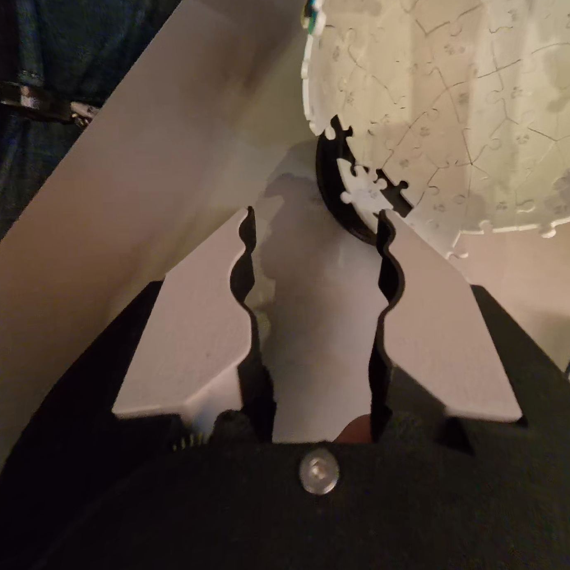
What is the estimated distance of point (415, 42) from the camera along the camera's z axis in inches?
4.66

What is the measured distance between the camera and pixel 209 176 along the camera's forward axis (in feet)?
0.54

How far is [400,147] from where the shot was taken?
15.9cm

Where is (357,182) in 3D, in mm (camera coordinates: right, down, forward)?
(36, -51, 153)

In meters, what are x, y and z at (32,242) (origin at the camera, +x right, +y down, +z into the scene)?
(-0.113, -0.022, 0.162)

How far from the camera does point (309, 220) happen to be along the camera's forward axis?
169mm

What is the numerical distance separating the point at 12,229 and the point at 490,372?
0.20 meters

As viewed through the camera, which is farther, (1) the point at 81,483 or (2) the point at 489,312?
(2) the point at 489,312

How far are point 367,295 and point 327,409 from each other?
2.32 inches

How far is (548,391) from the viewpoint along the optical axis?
0.06 metres

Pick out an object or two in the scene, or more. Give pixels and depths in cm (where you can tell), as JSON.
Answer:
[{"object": "ball", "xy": [520, 41], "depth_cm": 11.1}, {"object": "ring", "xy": [325, 186]}]

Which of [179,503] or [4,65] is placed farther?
[4,65]

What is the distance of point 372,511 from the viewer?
49 millimetres

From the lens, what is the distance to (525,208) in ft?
0.44

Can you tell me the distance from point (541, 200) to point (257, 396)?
0.16 metres

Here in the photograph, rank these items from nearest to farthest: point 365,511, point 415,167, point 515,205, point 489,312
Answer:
point 365,511 → point 489,312 → point 515,205 → point 415,167

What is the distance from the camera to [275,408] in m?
0.17

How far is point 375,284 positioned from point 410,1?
122 mm
